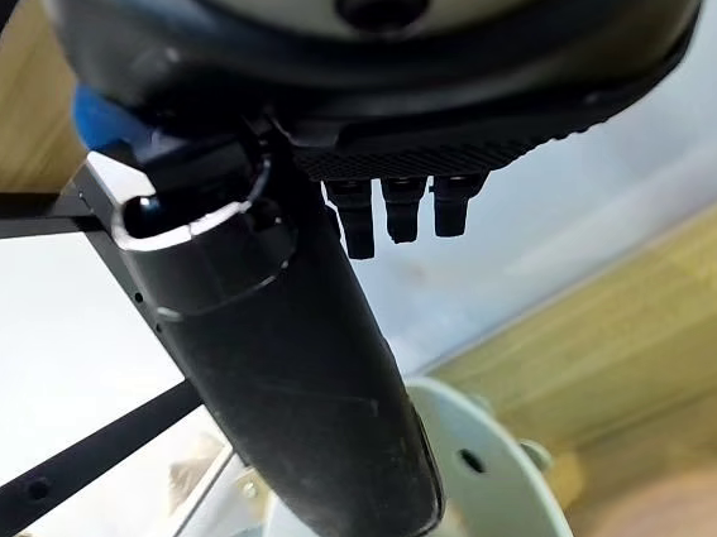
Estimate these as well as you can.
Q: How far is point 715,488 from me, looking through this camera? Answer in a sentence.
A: It's 0.164 m away.
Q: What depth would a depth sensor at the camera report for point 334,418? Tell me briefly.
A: Somewhere near 0.067 m.
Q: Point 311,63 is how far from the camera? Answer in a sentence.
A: Point 311,63 sits about 0.046 m away.
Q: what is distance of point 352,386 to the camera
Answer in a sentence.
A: I'd say 0.066 m.
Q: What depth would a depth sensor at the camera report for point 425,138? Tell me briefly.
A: Roughly 0.058 m.
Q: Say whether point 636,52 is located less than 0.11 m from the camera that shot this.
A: Yes
